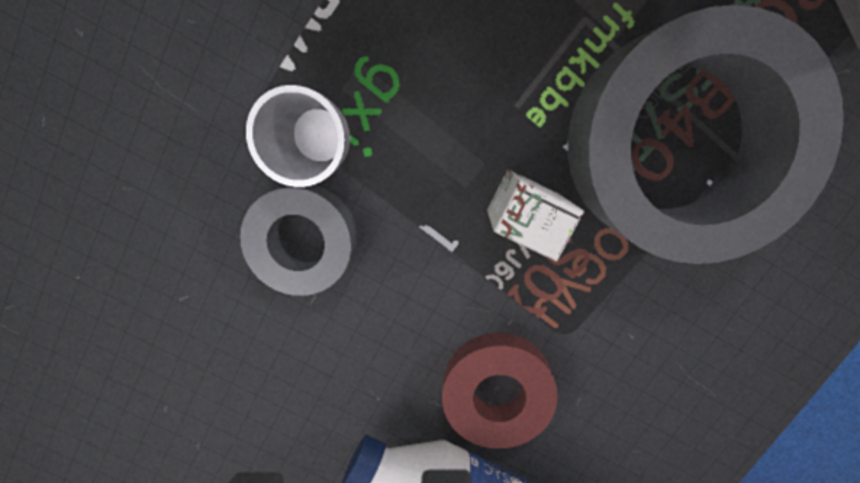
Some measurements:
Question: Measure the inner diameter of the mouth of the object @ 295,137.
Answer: 4.0 centimetres

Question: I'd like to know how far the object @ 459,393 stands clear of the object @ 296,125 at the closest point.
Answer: 12.6 centimetres

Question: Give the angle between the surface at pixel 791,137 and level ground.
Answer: 90°

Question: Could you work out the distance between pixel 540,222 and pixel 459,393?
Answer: 12.4 centimetres

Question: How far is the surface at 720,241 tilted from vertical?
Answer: 90°

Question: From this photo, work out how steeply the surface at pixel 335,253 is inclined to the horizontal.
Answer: 0°

